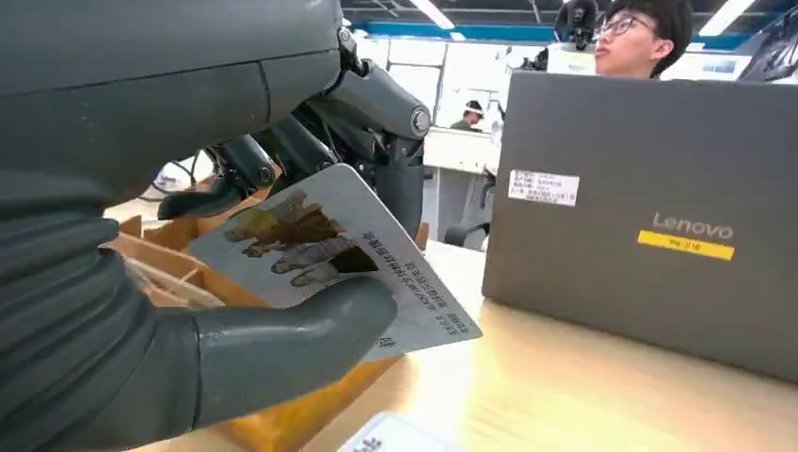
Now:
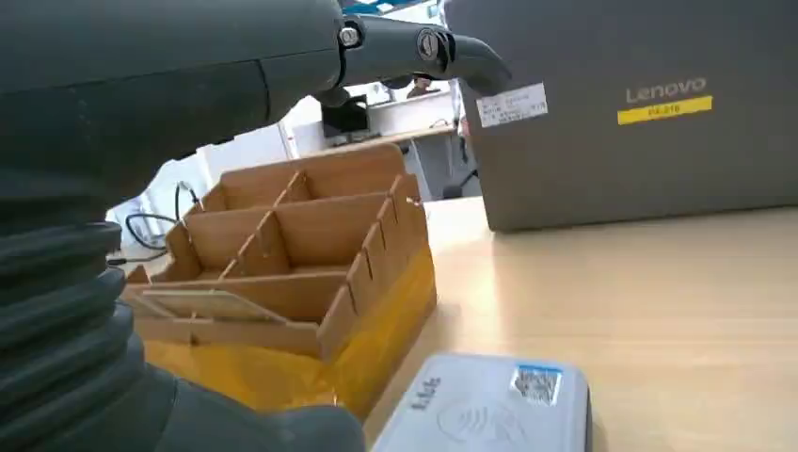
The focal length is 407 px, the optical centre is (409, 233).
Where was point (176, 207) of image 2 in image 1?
[196, 160]
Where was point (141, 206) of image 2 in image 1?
hidden
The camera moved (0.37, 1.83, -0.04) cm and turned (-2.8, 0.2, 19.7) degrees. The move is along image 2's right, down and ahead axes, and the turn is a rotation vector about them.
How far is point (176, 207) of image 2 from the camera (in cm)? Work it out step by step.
In image 1: (196, 160)
Lens distortion: small
Without the rotation = (196, 160) rotated by (2.8, -0.2, -19.7) degrees = (177, 217)
Parallax in y = 217 - 207 = 10 px
Pixels from centre = 217 - 233 = -16 px
Depth = (focal length * move down - pixels from centre * move ahead) / parallax = (407 * 1.83 - (-16) * (-0.04)) / 10 = (744.81 - 0.64) / 10 = 744.17 / 10 = 74.4 cm
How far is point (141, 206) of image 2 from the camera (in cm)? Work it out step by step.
In image 1: hidden, so can't triangulate
Estimated depth ~ 77.5 cm
